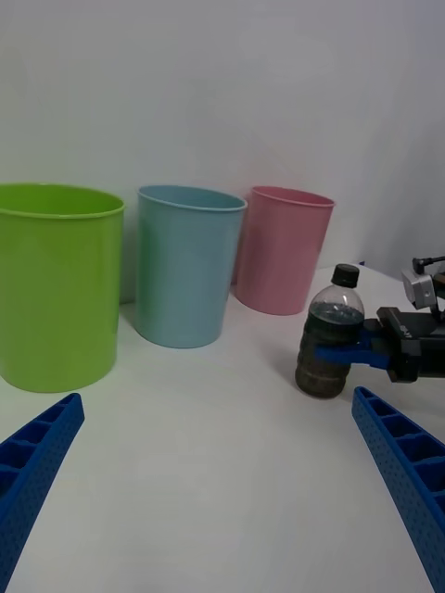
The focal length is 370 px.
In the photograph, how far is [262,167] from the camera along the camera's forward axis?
67.8 cm

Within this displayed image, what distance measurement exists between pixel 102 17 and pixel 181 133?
0.562ft

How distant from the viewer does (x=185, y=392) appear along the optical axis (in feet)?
1.46

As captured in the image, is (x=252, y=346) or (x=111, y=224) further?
(x=252, y=346)

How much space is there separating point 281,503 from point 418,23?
951 millimetres

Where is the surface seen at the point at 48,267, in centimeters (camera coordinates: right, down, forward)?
(-16.8, -3.0, 35.3)

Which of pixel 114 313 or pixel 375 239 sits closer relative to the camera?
pixel 114 313

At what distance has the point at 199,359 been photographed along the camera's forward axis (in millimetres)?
511

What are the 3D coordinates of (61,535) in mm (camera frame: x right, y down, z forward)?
(-125, 186, 284)

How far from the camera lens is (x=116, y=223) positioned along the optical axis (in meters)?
0.38

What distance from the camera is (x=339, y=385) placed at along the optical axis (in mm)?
451

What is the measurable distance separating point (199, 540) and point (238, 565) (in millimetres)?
35

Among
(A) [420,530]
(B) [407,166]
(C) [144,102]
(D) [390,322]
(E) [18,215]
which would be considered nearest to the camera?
(A) [420,530]

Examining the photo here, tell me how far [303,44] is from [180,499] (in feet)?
2.27

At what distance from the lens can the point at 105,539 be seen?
0.28m

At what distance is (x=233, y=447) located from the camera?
1.235 ft

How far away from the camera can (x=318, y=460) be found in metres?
0.37

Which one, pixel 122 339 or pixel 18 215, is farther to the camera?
pixel 122 339

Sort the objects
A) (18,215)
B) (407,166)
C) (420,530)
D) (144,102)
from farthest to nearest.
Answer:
(407,166) > (144,102) > (18,215) > (420,530)

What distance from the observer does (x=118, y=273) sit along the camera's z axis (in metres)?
0.41

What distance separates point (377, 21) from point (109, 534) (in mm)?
908

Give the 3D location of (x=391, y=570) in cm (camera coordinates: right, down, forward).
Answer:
(13.5, 21.6, 28.6)

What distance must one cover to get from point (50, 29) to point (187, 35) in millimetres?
177
